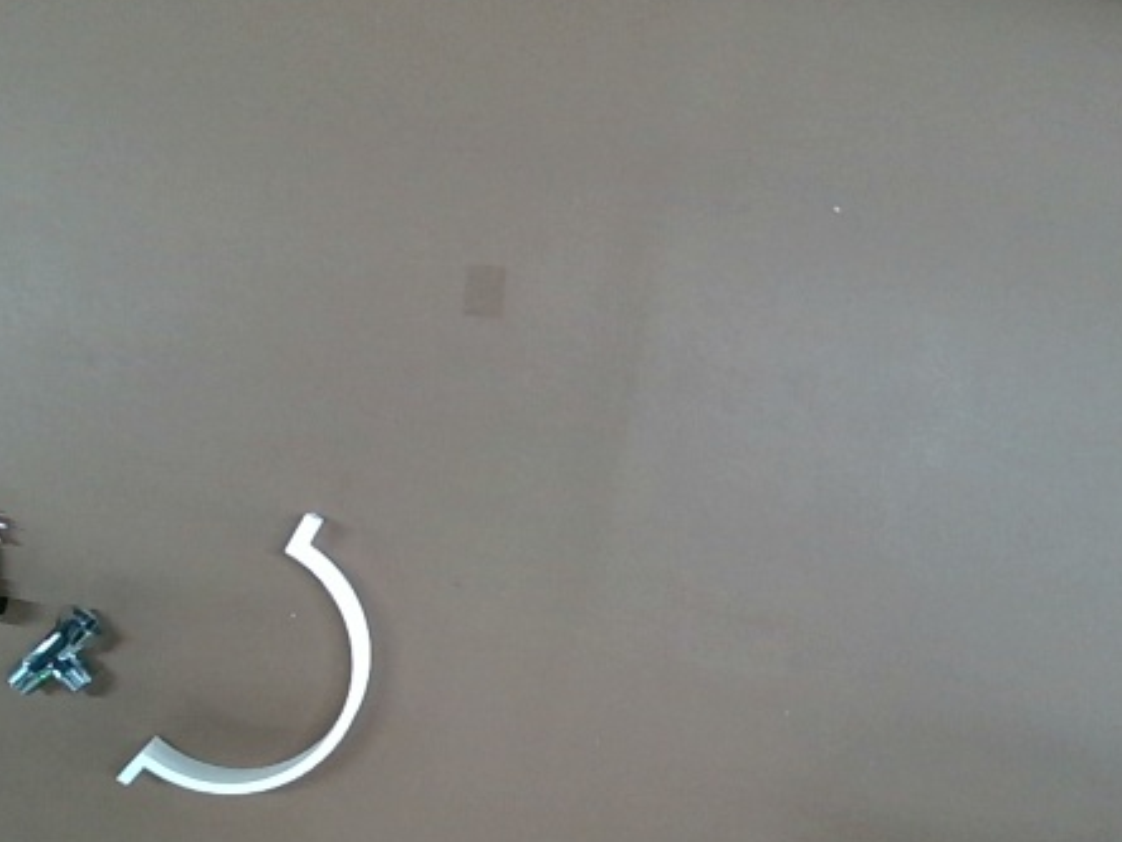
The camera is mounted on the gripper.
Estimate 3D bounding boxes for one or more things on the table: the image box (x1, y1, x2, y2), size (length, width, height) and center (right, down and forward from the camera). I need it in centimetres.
1. white curved plastic part: [119, 513, 371, 796], [18.8, 9.4, 1.7], [-16.6, 15.7, 55.9] cm

